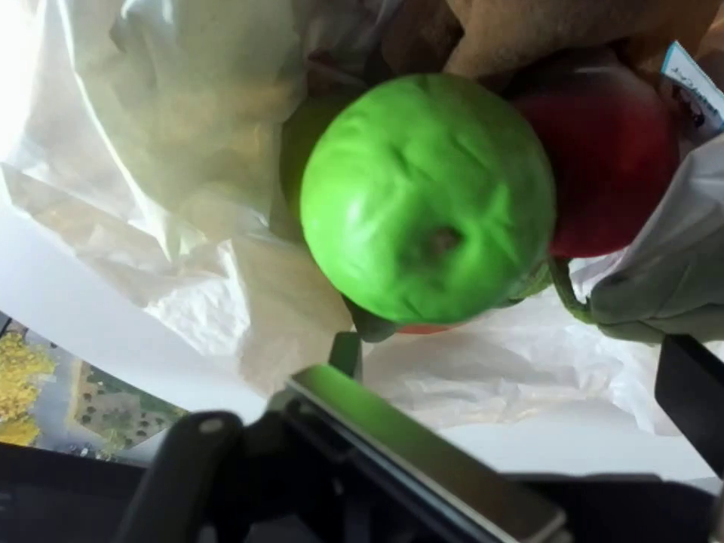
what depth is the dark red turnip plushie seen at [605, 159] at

Approx. 178 mm.

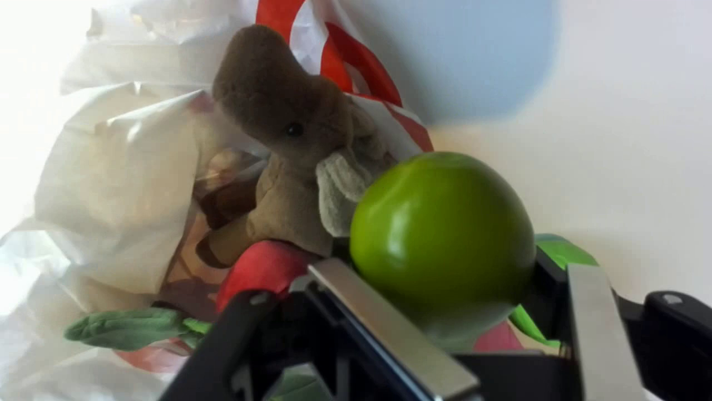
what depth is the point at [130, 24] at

Approx. 251 mm.

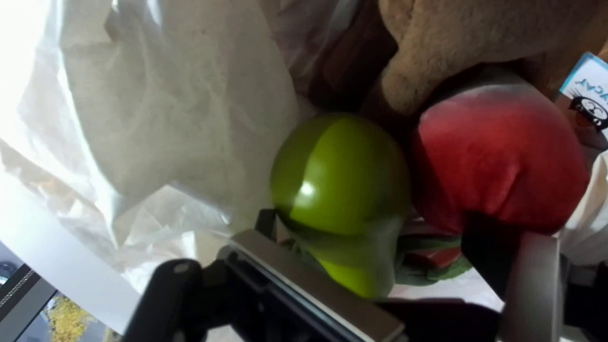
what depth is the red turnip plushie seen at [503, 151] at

Approx. 126 mm.

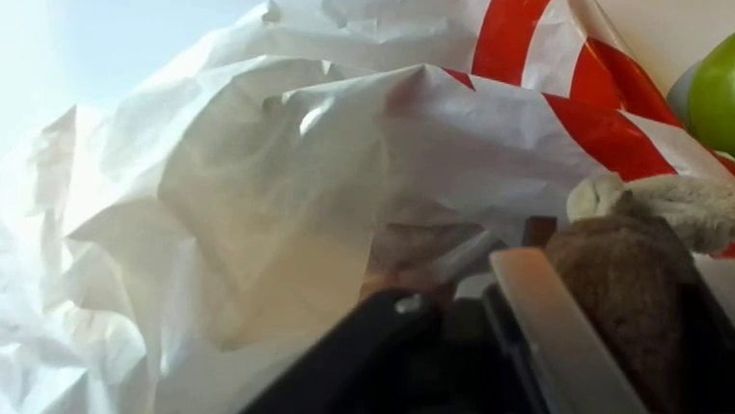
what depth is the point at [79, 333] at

Approx. 229 mm.

